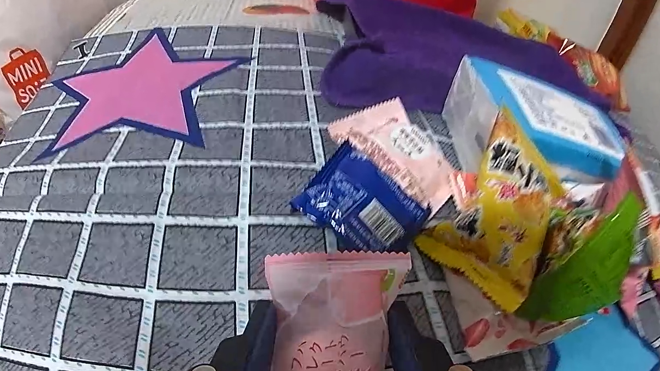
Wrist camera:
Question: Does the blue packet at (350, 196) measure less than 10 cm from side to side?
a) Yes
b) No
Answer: a)

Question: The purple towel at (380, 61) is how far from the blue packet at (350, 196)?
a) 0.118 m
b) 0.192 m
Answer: a)

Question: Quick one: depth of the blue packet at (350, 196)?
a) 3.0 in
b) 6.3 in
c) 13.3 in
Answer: b)

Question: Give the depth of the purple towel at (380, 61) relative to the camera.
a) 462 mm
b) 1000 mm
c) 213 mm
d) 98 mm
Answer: c)

